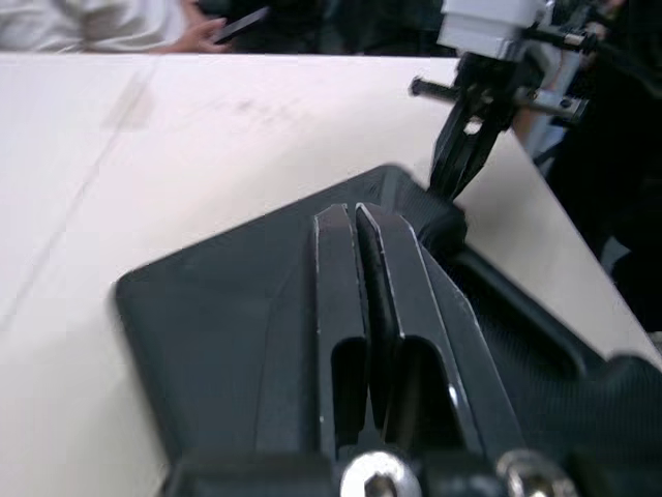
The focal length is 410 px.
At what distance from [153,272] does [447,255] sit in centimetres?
16.9

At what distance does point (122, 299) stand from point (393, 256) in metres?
0.190

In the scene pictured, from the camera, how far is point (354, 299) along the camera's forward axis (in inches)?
2.49

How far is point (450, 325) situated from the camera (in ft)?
0.203

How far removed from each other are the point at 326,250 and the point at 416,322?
0.020 metres

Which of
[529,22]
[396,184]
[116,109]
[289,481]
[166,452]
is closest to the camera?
[289,481]

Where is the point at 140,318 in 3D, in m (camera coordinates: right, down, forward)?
(-0.092, 0.035, 0.198)

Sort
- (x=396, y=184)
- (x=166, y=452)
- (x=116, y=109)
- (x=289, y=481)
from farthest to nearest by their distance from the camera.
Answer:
(x=116, y=109)
(x=396, y=184)
(x=166, y=452)
(x=289, y=481)

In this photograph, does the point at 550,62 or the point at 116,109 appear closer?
the point at 550,62

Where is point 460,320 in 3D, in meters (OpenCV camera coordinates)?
(0.020, 0.011, 0.063)

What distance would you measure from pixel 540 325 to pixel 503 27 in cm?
15.7

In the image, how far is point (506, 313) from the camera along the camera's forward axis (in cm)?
22.5

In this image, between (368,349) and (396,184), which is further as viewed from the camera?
(396,184)

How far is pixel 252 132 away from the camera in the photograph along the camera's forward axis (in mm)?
445

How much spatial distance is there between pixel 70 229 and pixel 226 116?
0.212 m

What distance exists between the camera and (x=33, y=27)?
2.251 feet

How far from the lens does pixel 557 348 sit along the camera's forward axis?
0.201 metres

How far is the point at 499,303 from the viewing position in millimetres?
228

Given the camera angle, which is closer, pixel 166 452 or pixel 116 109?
pixel 166 452

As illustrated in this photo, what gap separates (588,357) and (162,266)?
0.224 metres

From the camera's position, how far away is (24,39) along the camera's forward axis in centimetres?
67.7

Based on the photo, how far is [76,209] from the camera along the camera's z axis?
0.351 m

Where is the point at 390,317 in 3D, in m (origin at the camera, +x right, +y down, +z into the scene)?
(0.009, 0.011, 0.062)
